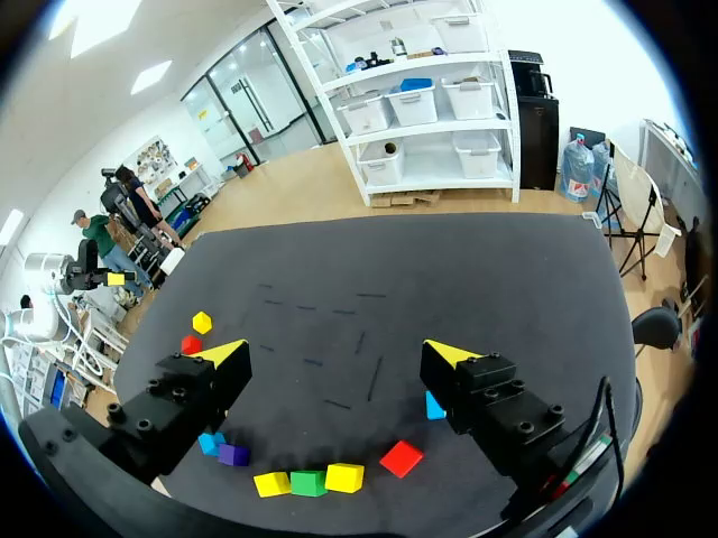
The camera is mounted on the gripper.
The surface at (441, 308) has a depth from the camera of 11.3 inches.
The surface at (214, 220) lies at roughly 115.6 inches from the camera.
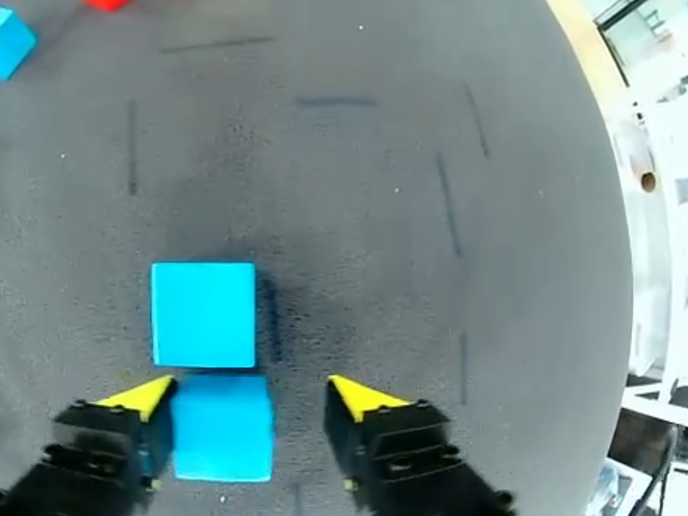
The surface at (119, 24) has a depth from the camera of 4.1 inches.
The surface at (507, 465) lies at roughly 5.8 inches from the camera.
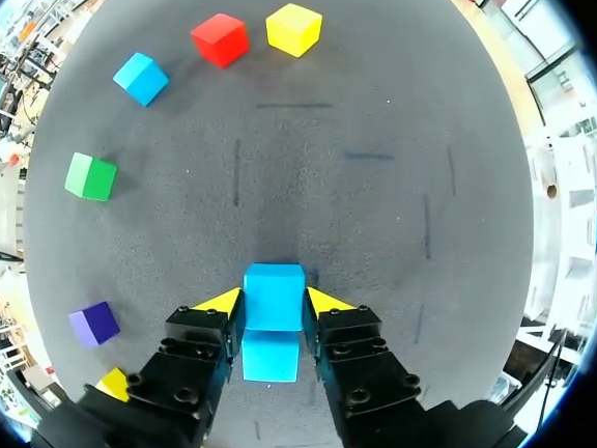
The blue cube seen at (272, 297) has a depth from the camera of 3.9 inches.
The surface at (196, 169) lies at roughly 5.0 inches from the camera.
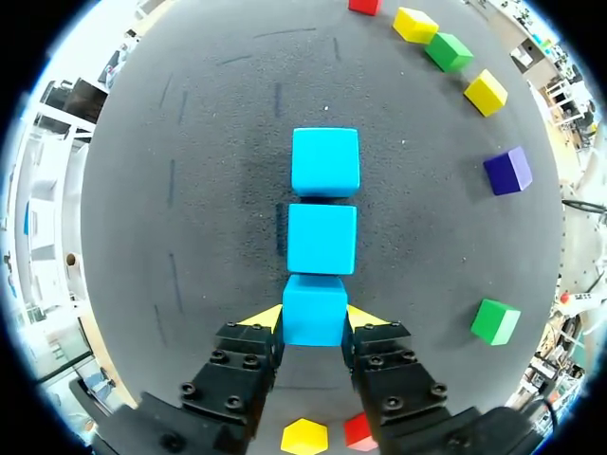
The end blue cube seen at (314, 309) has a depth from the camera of 3.4 inches.
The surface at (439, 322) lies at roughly 4.4 inches from the camera.
